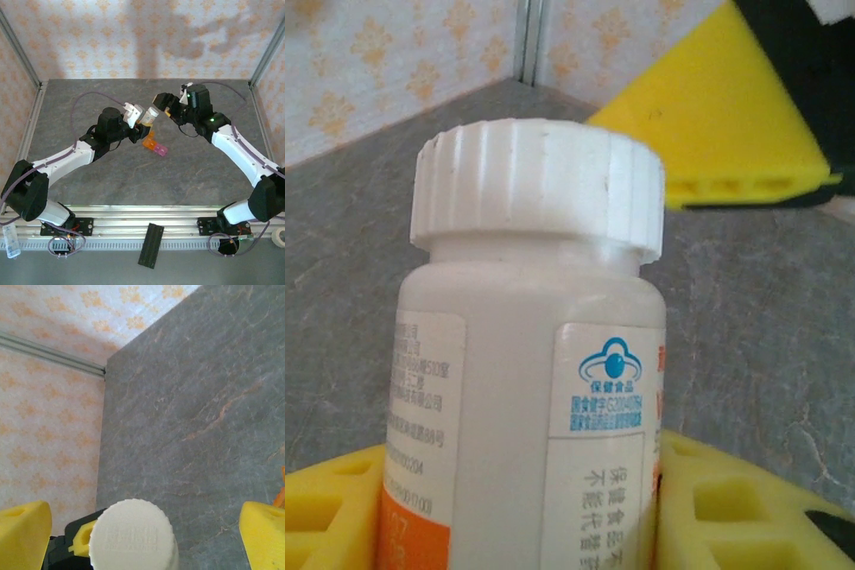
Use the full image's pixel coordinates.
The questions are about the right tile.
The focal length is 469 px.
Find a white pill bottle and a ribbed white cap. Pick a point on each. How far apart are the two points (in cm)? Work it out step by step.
White pill bottle: at (530, 357), depth ~ 6.0 cm
Ribbed white cap: at (539, 190), depth ~ 6.2 cm
Gap in the image plane ~ 2.2 cm
Depth gap = 6.2 - 6.0 = 0.2 cm
Total distance = sqrt(gap in the image plane**2 + depth gap**2) = sqrt(2.2**2 + 0.2**2) = 2.2 cm
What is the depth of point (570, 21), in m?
0.677
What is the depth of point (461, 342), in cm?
6.2
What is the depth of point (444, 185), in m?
0.068
